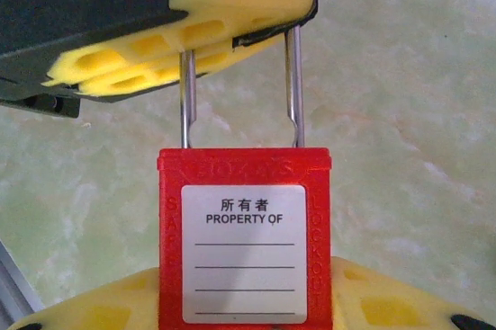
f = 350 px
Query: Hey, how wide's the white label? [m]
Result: 0.026 m.
